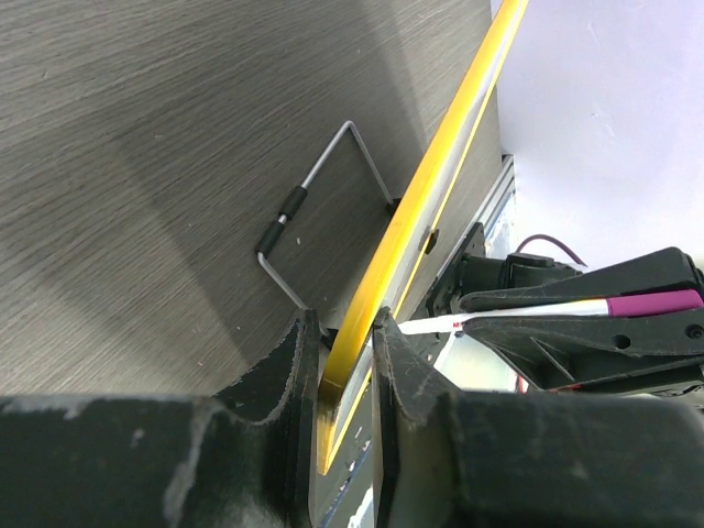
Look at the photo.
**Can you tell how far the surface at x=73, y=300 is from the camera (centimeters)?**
The camera is 20.0 cm from the surface at x=73, y=300.

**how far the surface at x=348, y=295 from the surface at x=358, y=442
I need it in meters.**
Looks like 0.159 m.

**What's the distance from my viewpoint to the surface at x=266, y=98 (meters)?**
About 0.283 m.

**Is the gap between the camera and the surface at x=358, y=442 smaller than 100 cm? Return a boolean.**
true

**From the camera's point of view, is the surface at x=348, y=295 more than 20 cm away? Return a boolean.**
true

